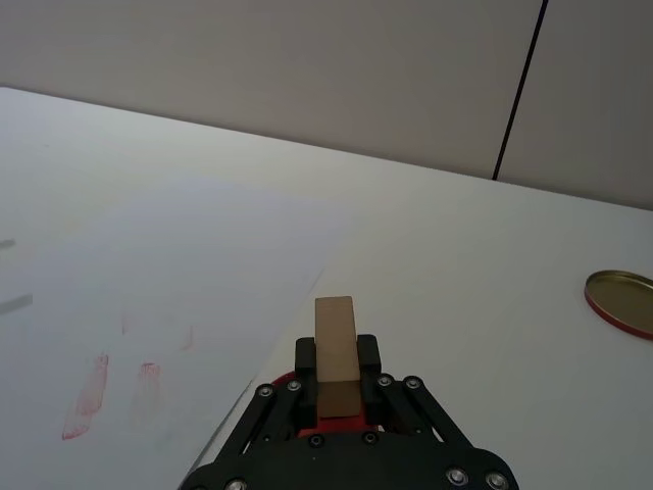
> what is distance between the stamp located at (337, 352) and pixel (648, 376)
21 cm
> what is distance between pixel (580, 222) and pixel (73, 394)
42 cm
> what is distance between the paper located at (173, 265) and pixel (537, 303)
27 cm
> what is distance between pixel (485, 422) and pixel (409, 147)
32 cm
